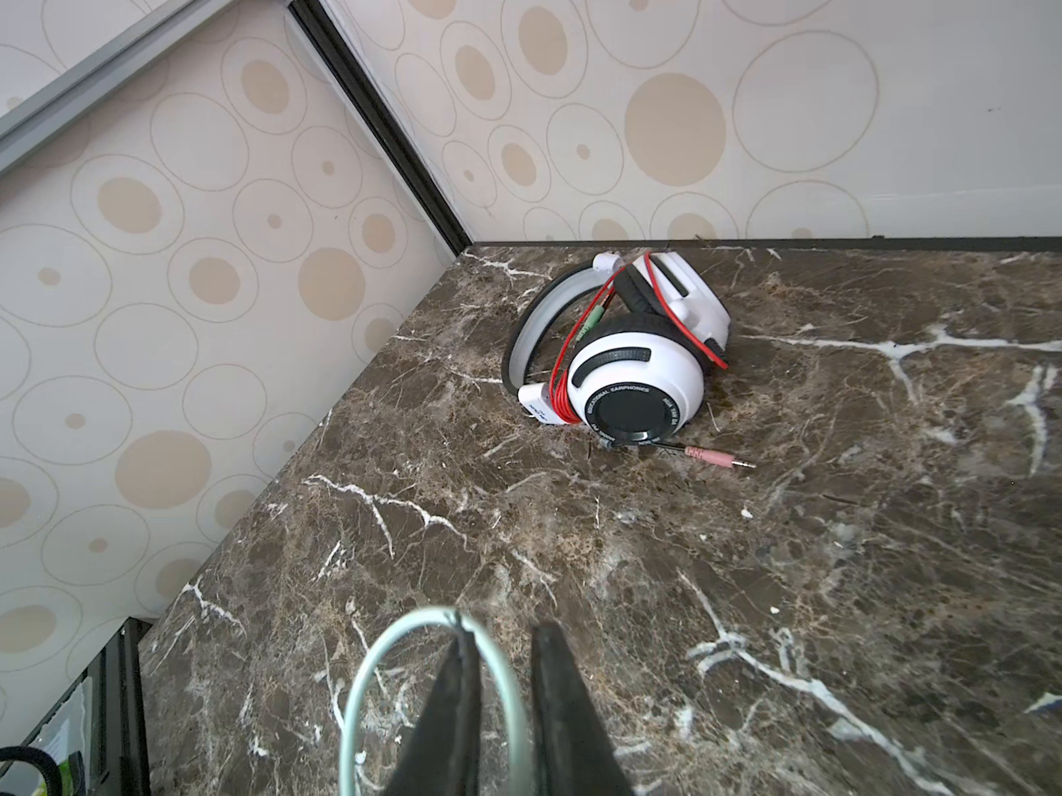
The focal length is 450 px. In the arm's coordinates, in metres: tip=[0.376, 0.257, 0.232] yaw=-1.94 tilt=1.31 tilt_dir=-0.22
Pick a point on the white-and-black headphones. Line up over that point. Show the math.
White-and-black headphones: pixel (630, 372)
Going straight down, the gripper lands at: (708, 783)
Error right in the picture ≈ 0.028 m (as if seen from straight overhead; perspective puts the point's pixel left of the landing spot)
Error up in the picture ≈ 0.191 m
Picture right, in the arm's axes = (cos(yaw), sin(yaw)) = (cos(-1.94), sin(-1.94)) = (-0.361, -0.933)
Picture up, in the arm's axes = (-sin(yaw), cos(yaw)) = (0.933, -0.361)
Move = error right * picture right + error up * picture up = 0.028 * (-0.361, -0.933) + 0.191 * (0.933, -0.361) = (0.168, -0.095) m
Goal = tip + move = (0.376, 0.257) + (0.168, -0.095) = (0.544, 0.162) m
Distance to move = sqrt(0.168^2 + (-0.095)^2) = 0.193 m
Lined up to begin with (within 0.02 m)? 0.193 >= 0.02, so no
